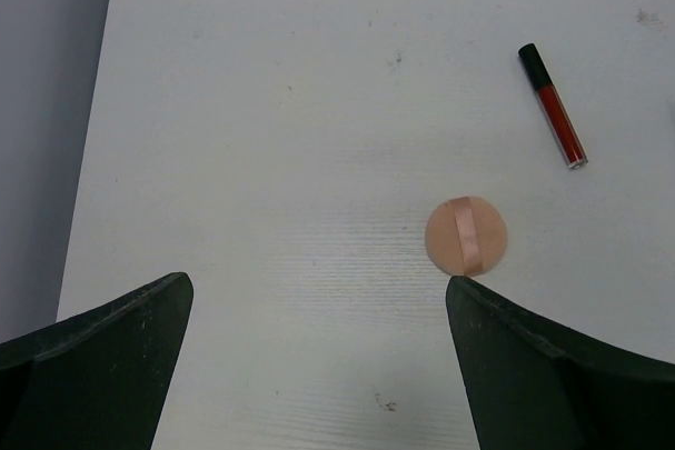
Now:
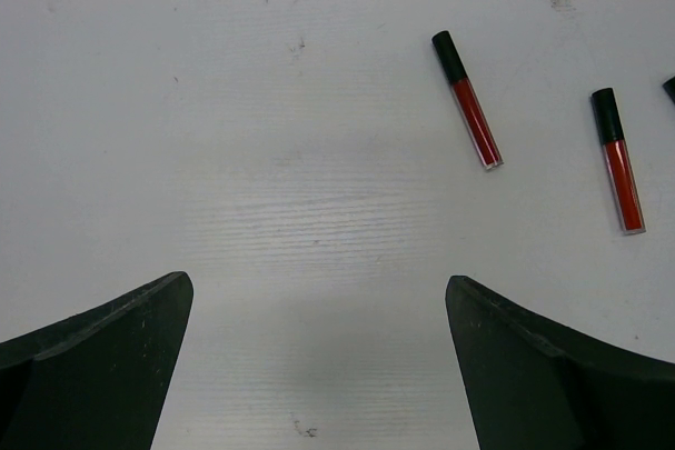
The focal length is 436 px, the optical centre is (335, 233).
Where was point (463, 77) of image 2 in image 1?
[547, 83]
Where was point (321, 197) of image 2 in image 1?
[411, 188]
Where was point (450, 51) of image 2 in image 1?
[536, 61]
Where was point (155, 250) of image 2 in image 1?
[261, 229]
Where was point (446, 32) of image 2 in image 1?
[532, 45]
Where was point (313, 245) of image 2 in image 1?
[401, 230]
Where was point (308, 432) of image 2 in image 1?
[388, 406]
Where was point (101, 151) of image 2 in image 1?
[224, 146]
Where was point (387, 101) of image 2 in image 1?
[475, 106]
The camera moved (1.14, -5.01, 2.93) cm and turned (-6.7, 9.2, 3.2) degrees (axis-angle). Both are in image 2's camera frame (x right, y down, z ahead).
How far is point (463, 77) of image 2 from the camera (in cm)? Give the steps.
Match in image 1: (547, 83)
Lens distortion: small
Corrected for the turn = (547, 83) rotated by (6.7, -9.2, -3.2) degrees = (464, 25)
Disparity in y = 25 − 77 = -52 px
Pixels from centre = 25 − 233 = -208 px
Depth = (focal length × move down − pixels from centre × move ahead) / disparity = (436 × (-5.01) − (-208) × 2.93) / (-52) = (-2184.36 − (-609.44)) / (-52) = -1574.92 / (-52) = 30.3 cm
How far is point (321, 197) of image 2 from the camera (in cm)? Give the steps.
Match in image 1: (411, 188)
Lens distortion: small
Corrected for the turn = (411, 188) rotated by (6.7, -9.2, -3.2) degrees = (337, 134)
Disparity in y = 134 − 197 = -63 px
Pixels from centre = 134 − 233 = -99 px
Depth = (focal length × move down − pixels from centre × move ahead) / disparity = (436 × (-5.01) − (-99) × 2.93) / (-63) = (-2184.36 − (-290.07)) / (-63) = -1894.29 / (-63) = 30.1 cm
